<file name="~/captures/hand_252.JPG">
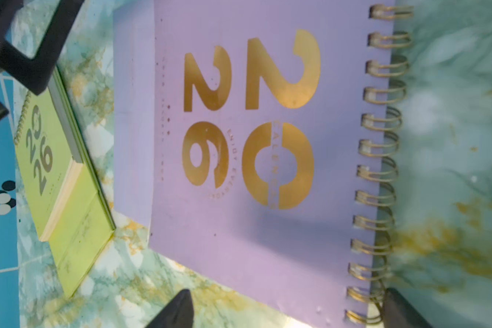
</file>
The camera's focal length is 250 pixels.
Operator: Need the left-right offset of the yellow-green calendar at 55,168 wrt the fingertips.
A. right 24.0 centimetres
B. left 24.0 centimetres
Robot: B
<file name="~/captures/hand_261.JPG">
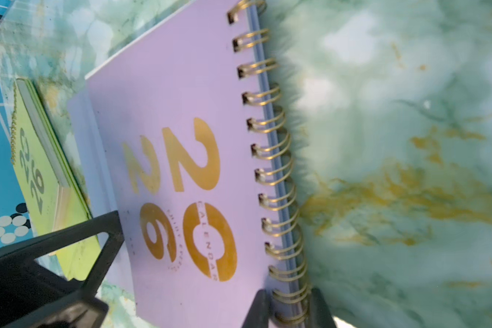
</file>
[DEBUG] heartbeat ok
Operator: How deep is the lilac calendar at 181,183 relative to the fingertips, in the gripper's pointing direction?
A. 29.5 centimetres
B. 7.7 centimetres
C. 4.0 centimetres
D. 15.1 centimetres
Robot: C
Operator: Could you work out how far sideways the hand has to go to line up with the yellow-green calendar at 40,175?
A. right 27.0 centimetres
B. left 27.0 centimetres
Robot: B
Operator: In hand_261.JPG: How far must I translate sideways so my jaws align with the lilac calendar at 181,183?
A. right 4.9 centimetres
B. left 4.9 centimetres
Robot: B
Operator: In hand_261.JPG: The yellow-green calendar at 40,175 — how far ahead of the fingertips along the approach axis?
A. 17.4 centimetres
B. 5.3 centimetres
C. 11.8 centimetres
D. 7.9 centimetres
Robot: A
